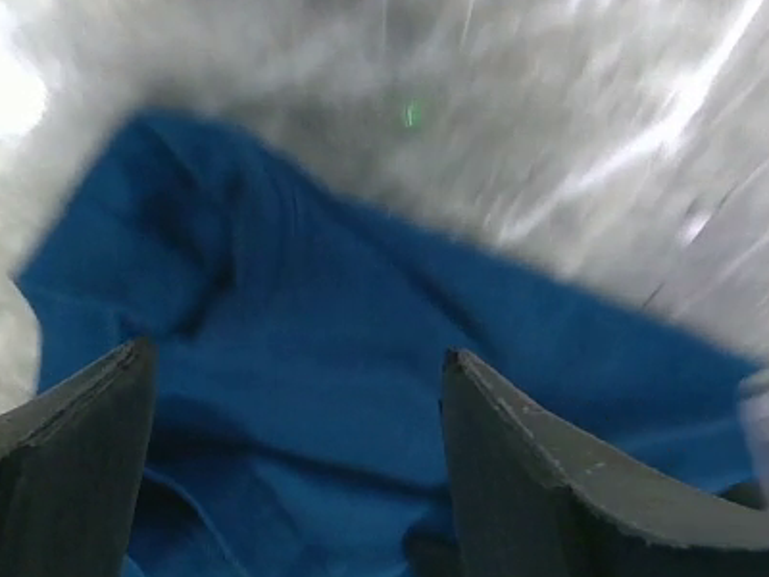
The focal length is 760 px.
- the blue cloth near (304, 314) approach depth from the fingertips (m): 0.054
